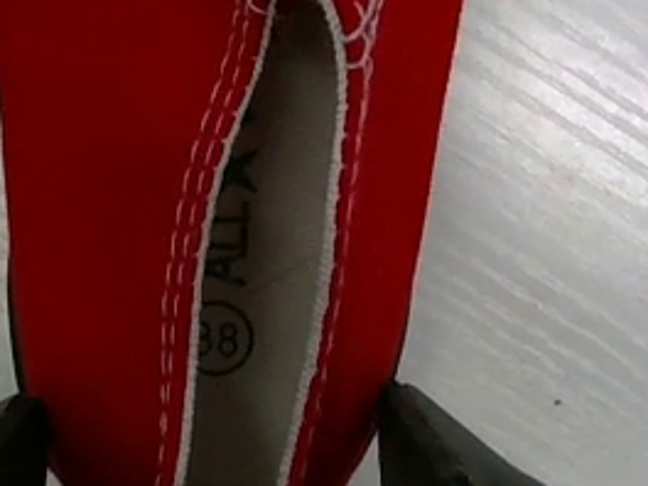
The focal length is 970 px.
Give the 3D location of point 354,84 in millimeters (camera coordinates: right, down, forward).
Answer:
(3, -18, 112)

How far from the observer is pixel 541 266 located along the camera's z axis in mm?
182

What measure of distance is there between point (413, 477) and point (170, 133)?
0.053 metres

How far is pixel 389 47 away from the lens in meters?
0.118

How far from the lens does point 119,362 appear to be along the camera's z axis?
5.09 inches

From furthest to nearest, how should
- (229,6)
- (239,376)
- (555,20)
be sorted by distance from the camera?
(555,20) > (239,376) > (229,6)

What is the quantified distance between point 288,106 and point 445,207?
1.99 inches

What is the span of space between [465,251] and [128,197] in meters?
0.075

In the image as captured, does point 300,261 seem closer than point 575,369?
Yes

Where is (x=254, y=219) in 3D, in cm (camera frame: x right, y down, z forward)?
(-1.0, -0.3, 14.1)

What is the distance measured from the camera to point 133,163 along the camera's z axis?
126mm

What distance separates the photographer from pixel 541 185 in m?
0.179

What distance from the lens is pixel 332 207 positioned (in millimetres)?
117

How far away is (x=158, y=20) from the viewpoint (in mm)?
121

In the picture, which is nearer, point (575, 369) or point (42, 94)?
point (42, 94)

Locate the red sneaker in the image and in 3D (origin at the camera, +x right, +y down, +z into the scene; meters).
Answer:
(241, 60), at (-0.010, -0.022, 0.119)

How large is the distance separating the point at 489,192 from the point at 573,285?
24mm

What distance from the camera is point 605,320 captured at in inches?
7.27
